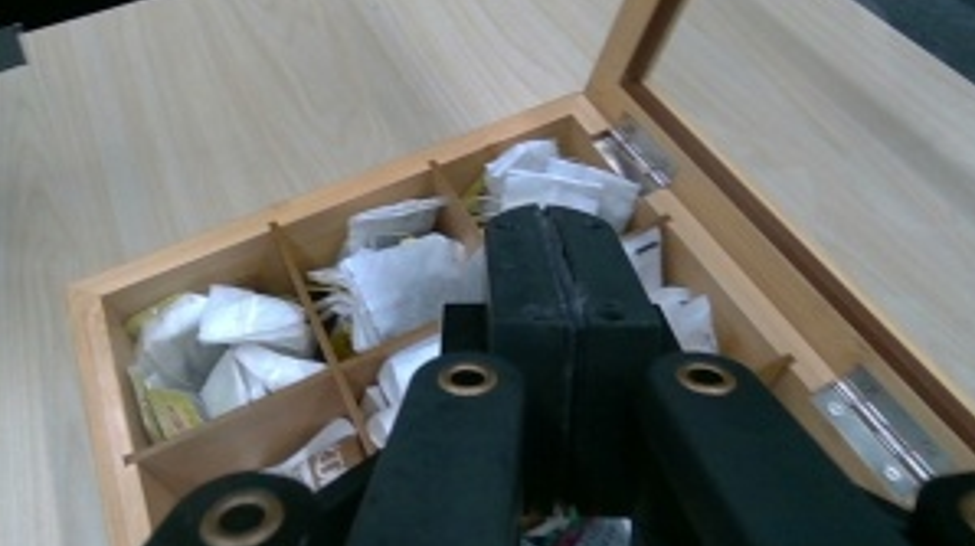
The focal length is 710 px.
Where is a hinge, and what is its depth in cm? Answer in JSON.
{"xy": [907, 459], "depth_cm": 22.2}
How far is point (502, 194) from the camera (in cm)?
29.5
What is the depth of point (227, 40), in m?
0.473
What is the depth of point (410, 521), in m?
0.055
